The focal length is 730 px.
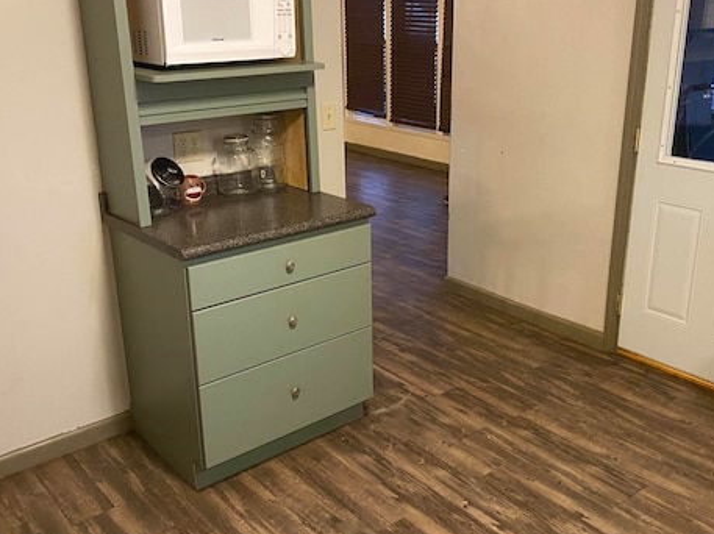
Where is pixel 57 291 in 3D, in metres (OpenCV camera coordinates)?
(-1.08, 0.09, 2.67)

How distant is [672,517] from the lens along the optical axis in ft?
7.94

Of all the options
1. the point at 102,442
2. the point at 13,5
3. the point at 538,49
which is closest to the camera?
the point at 13,5

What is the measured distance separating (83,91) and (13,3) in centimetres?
34

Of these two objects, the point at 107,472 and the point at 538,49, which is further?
the point at 538,49

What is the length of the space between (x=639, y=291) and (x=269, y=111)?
186cm

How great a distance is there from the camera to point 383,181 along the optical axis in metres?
7.08

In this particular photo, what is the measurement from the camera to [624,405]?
122 inches

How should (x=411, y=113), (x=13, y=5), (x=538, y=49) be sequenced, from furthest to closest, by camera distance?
(x=411, y=113)
(x=538, y=49)
(x=13, y=5)

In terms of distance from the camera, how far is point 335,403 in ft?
9.40

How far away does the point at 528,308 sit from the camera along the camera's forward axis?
3.88 meters

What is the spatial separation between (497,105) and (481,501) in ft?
6.84

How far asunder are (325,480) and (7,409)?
117 cm

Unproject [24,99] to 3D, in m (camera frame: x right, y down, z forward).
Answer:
(-1.09, -0.55, 2.41)

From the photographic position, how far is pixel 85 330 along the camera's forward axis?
9.11ft

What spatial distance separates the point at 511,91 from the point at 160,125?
6.01ft

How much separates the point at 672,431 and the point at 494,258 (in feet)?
4.60

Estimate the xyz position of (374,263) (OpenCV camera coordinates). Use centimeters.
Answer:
(11, -3, 482)

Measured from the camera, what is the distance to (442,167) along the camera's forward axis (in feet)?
24.1

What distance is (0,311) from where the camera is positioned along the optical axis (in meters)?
2.55

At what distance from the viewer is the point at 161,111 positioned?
2425 mm

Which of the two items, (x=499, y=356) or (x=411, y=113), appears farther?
(x=411, y=113)
